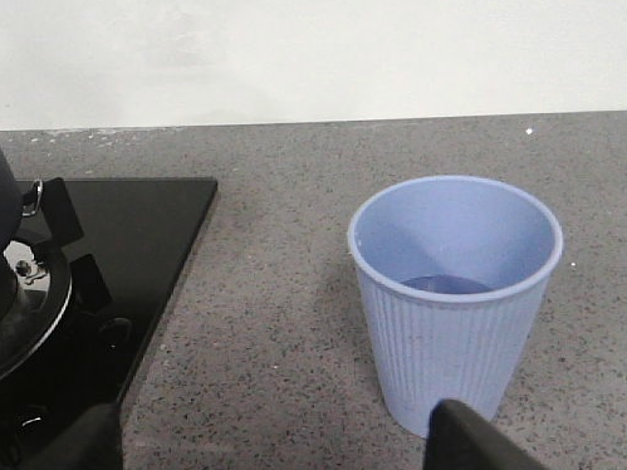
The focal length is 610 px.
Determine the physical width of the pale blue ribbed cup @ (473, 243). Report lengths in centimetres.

Around 7.1 centimetres, I'd say.

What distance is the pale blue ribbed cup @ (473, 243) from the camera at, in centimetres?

Estimated at 28.2 centimetres.

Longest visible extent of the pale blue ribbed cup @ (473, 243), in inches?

Looks like 4.4 inches.

